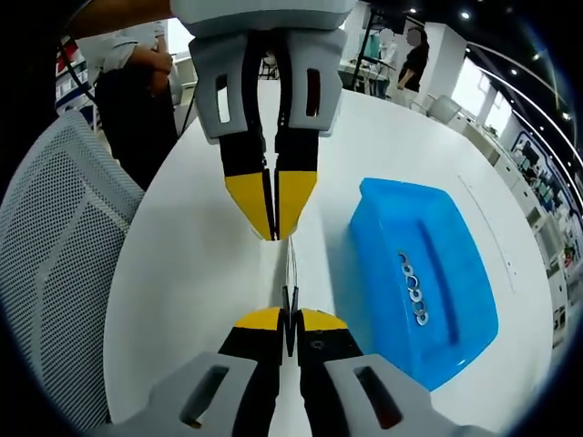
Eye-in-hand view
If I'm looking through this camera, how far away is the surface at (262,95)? Approximately 0.41 m.
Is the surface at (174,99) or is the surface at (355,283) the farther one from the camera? The surface at (174,99).
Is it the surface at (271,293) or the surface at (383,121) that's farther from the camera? The surface at (383,121).
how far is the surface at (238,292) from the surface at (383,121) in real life Approximately 0.49 m.
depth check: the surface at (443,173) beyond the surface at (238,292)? Yes.
